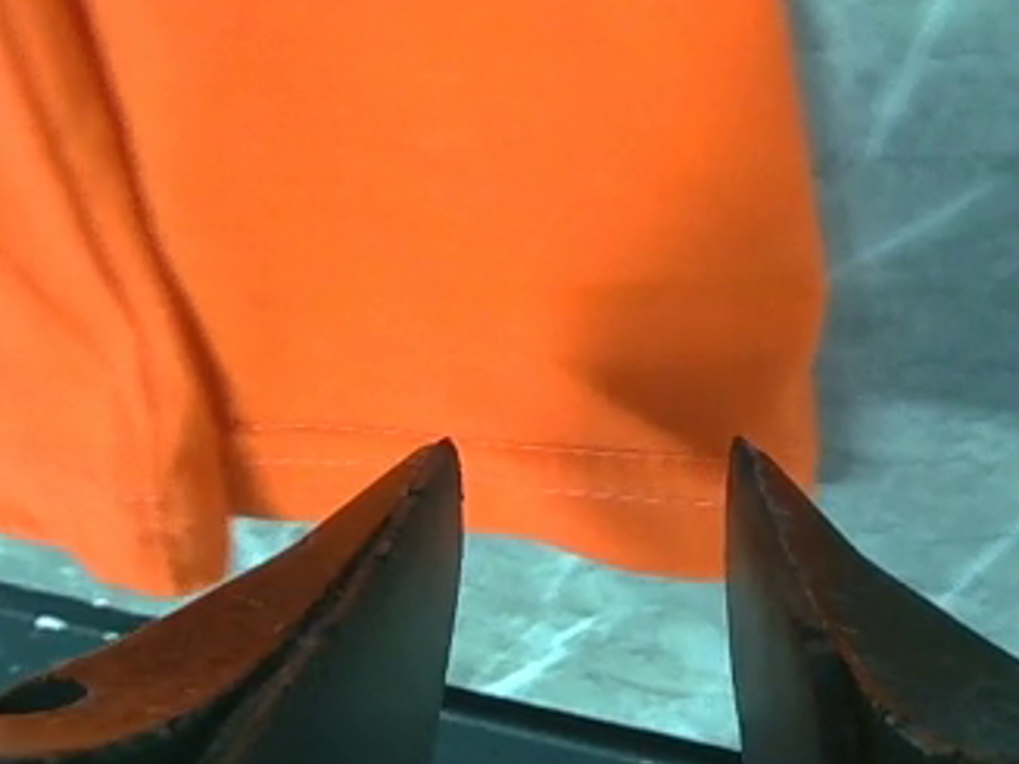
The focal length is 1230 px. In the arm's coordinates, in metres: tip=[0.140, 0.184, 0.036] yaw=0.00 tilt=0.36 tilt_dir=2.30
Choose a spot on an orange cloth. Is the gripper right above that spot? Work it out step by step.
Orange cloth: pixel (204, 67)
Where the gripper would land: (636, 371)
Error right in the picture ≈ -0.055 m
Error up in the picture ≈ 0.040 m
Picture right, in the arm's axes = (cos(yaw), sin(yaw)) = (cos(0.00), sin(0.00)) = (1.000, 0.000)
Picture up, in the arm's axes = (-sin(yaw), cos(yaw)) = (0.000, 1.000)
Move = error right × picture right + error up × picture up = -0.055 × (1.000, 0.000) + 0.040 × (0.000, 1.000) = (-0.055, 0.040) m
Goal = tip + move = (0.140, 0.184) + (-0.055, 0.040) = (0.085, 0.224) m
Distance to move = √((-0.055)² + 0.040²) = 0.068 m
Lined up (within 0.02 m)? 0.068 ≥ 0.02, so no
